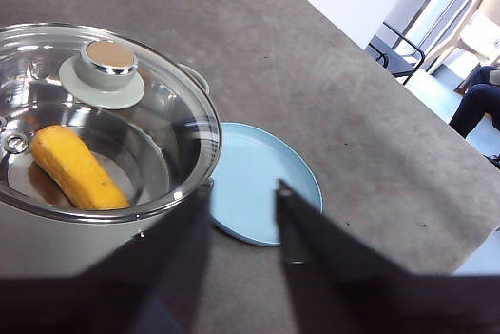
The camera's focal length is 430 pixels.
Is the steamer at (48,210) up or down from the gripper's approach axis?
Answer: down
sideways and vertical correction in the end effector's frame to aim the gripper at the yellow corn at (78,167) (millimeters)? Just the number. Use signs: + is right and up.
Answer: [-149, -117]
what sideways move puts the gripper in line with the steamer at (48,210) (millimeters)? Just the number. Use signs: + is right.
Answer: -132
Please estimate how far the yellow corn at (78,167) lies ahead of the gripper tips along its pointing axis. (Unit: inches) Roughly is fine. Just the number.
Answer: 9
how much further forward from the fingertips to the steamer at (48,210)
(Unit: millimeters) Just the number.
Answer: 134
